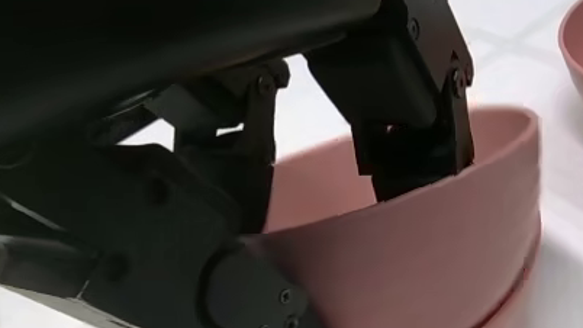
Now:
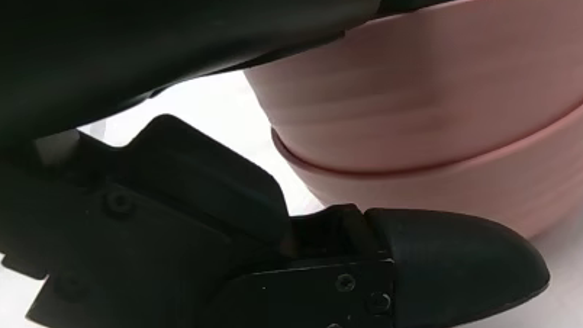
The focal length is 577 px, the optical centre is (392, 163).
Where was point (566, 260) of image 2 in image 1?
out of view
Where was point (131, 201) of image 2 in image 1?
on the gripper
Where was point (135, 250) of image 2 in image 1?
on the gripper
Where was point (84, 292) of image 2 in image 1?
on the gripper
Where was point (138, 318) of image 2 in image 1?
on the gripper
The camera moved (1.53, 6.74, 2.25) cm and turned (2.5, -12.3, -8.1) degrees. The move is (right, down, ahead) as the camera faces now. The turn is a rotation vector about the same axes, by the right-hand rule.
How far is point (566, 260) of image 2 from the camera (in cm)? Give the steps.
Match in image 1: out of view, so can't triangulate
Depth ≈ 18.4 cm
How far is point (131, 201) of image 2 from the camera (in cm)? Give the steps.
Match in image 1: it moves with the camera, so can't triangulate
Depth ≈ 8.4 cm
